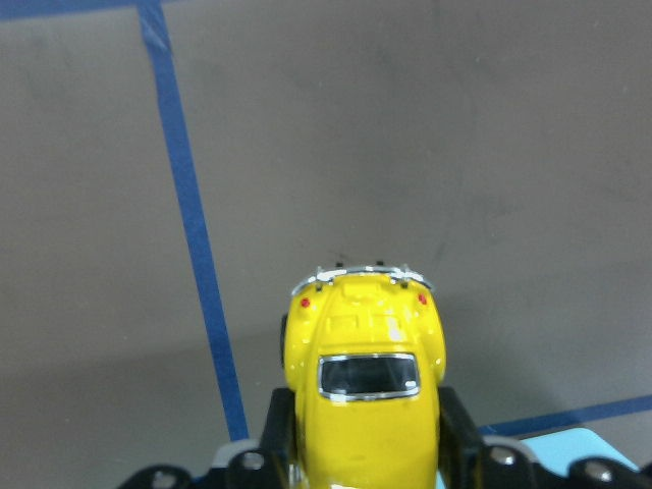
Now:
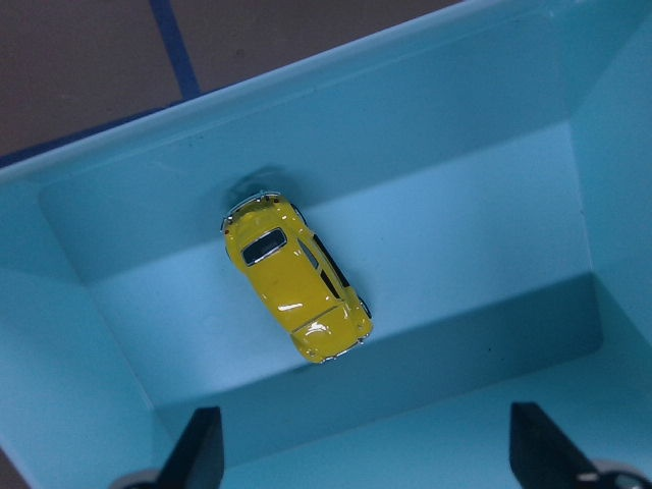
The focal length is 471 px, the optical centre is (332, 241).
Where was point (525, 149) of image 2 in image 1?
out of view
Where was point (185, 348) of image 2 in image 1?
out of view
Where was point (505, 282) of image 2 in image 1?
out of view
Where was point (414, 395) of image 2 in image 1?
out of view
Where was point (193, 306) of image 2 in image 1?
out of view
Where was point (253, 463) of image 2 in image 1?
out of view
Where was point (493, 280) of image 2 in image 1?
out of view
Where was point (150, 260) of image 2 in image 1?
out of view
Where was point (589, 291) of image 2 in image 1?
out of view
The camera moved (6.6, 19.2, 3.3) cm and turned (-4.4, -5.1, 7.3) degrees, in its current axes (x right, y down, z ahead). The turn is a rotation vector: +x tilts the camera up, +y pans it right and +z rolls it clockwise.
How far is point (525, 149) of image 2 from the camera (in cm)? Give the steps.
In image 1: out of view, so can't triangulate
Depth ≈ 26.4 cm
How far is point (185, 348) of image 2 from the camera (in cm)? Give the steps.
In image 1: out of view, so can't triangulate
Depth ≈ 29.5 cm
